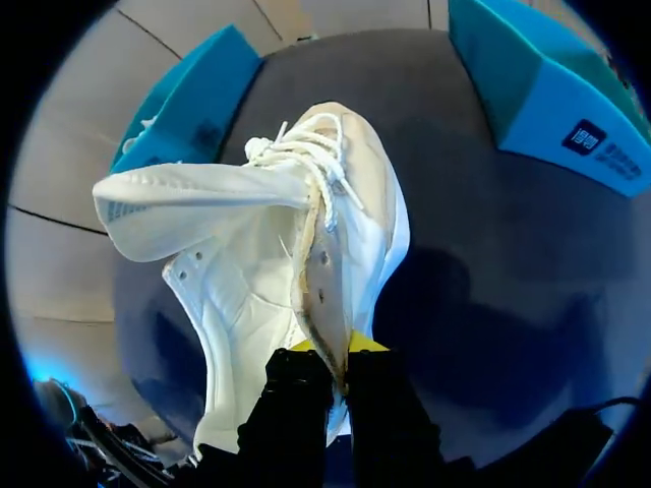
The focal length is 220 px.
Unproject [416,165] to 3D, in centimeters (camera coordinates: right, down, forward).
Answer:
(8.1, -9.0, 20.4)

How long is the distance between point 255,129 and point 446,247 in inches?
12.35

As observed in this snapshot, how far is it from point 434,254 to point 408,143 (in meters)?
0.125

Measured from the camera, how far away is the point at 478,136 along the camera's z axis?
18.6cm

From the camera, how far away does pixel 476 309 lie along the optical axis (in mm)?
170

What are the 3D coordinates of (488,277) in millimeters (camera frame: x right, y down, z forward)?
(144, 26, 170)

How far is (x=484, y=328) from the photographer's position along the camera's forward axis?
16.4 centimetres

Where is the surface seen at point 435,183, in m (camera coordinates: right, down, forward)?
(0.098, -0.068, 0.196)

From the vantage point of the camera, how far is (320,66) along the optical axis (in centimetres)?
26.9

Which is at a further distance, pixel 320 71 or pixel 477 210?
pixel 320 71

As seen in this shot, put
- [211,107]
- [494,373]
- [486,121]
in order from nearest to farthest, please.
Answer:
[494,373], [486,121], [211,107]

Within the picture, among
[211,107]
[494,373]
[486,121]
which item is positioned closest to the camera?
[494,373]

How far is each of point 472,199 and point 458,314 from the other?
0.115m

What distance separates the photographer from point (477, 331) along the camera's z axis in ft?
0.543

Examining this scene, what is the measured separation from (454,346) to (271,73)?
530 mm

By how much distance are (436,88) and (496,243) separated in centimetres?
21.7

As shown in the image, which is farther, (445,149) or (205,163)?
(205,163)

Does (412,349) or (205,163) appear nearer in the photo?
(412,349)

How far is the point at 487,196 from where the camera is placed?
0.178 m

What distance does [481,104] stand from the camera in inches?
7.36

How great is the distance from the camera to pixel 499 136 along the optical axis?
16.3cm

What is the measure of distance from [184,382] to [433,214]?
1.576ft

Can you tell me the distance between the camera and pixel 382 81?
0.757ft
